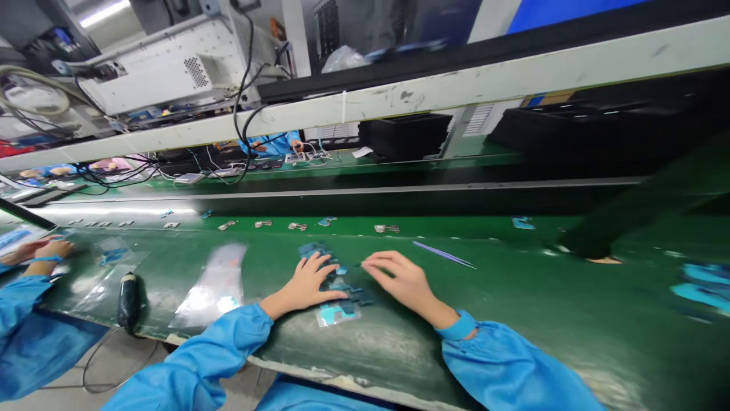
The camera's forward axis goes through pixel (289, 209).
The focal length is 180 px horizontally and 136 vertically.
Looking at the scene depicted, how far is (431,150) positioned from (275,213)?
2.871ft

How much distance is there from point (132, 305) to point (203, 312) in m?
0.206

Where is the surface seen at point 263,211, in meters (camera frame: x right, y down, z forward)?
(-0.117, 0.013, 0.815)

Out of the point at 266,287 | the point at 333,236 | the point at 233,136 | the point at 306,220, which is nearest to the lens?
the point at 233,136

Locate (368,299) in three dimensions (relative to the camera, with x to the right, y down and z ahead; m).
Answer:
(0.168, 0.254, 0.386)

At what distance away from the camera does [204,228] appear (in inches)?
29.60

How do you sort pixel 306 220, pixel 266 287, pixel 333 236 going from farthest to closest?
1. pixel 306 220
2. pixel 333 236
3. pixel 266 287

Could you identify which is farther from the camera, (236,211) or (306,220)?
(236,211)

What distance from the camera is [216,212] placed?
86.4 centimetres

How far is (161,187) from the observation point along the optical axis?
5.055 feet

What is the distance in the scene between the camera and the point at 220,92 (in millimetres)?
420

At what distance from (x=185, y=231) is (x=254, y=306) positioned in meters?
0.549

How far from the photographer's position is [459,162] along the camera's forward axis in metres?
0.932

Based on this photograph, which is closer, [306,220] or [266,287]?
[266,287]

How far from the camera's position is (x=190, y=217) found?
0.869m

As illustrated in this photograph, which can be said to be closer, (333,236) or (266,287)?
(266,287)

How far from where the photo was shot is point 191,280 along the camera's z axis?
0.524 m

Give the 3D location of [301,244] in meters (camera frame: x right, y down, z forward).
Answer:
(0.038, 0.144, 0.562)

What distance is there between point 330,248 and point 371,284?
14.9 centimetres

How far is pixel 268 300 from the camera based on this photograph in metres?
0.388

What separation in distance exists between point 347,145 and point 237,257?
132.8 centimetres

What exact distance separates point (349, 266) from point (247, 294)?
27.2 centimetres

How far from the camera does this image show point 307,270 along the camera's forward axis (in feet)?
1.437
